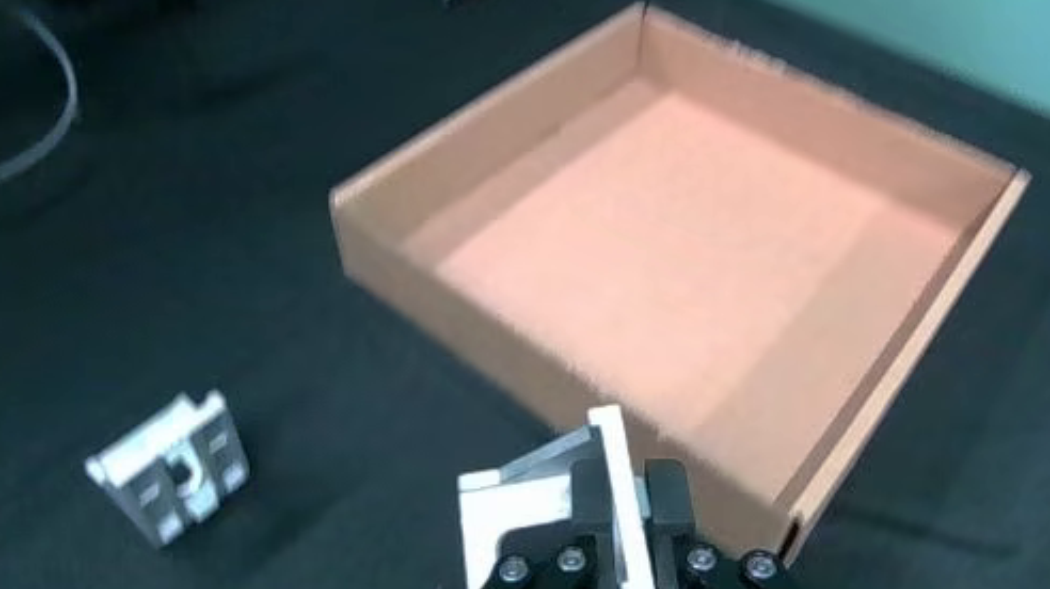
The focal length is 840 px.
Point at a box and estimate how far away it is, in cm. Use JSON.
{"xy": [666, 227], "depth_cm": 36.8}
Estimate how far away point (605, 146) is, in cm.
40.8
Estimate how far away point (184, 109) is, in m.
0.416
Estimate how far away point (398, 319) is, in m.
0.325
